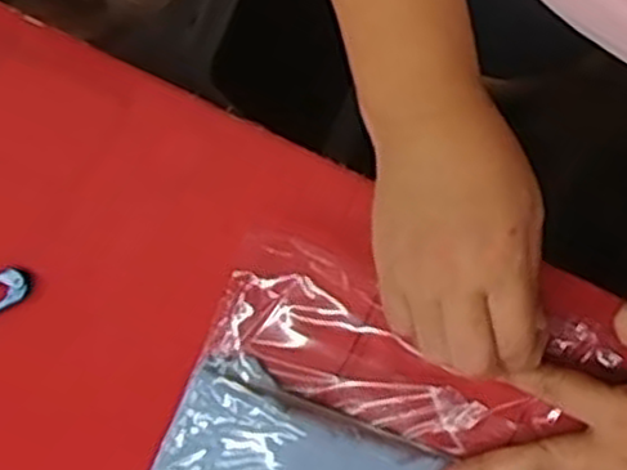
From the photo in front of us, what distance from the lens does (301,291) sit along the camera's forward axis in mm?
512

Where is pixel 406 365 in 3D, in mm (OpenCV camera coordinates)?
(51, 70, 492)

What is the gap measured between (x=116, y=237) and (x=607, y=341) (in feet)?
0.94

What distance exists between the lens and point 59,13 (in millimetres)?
802

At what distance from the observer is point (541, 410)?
47.6 centimetres

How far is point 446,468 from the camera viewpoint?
47.1 centimetres

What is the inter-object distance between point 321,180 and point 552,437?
0.640 ft

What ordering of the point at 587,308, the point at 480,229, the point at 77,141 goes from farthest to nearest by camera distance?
the point at 77,141
the point at 587,308
the point at 480,229

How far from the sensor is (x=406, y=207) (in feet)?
1.47

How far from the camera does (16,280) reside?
546 millimetres

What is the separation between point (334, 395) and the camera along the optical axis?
0.50 metres

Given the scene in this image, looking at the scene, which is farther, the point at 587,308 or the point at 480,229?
the point at 587,308

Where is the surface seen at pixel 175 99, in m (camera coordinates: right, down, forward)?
(-0.078, -0.080, 0.554)

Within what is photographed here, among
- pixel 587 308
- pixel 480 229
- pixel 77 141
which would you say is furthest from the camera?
pixel 77 141

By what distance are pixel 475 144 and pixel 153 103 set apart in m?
0.21

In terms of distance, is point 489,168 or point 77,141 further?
point 77,141

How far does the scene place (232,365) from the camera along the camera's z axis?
0.51 m

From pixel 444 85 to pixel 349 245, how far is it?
118mm

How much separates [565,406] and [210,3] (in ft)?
1.81

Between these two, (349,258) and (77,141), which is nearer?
(349,258)

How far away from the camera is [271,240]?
1.653 ft

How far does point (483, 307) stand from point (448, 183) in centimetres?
6.2

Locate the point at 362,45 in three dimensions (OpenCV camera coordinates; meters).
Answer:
(0.024, -0.091, 0.434)
